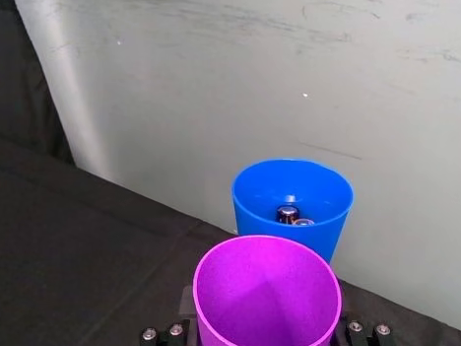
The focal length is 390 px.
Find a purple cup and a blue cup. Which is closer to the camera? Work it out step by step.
Purple cup: pixel (249, 333), depth ~ 16.7 cm
Blue cup: pixel (308, 185), depth ~ 23.3 cm
Comparison: 16.7 < 23.3
Closer: purple cup
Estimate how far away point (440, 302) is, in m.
0.71
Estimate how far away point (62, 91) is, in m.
0.94
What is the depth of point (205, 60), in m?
0.70
